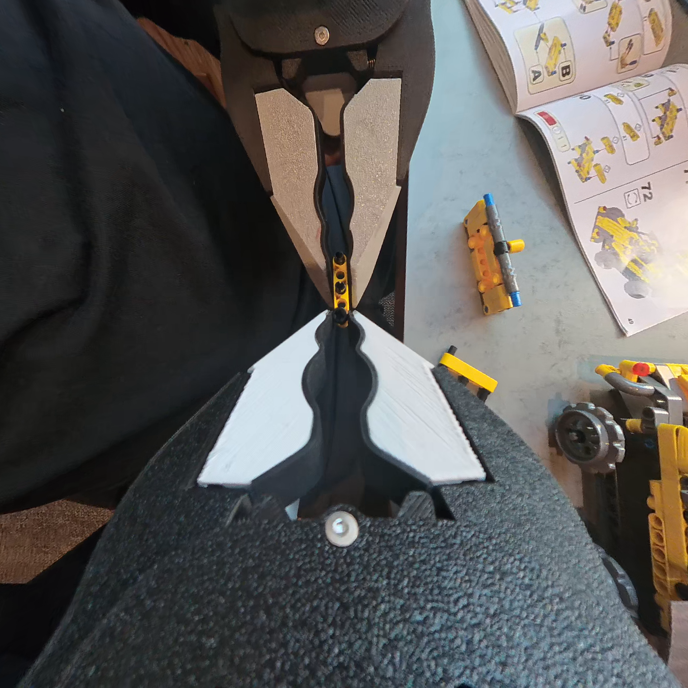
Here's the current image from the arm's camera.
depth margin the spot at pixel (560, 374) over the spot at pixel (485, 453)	13cm.
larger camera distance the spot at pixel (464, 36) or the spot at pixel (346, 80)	The spot at pixel (464, 36).
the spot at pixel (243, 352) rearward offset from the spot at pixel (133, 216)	6cm.
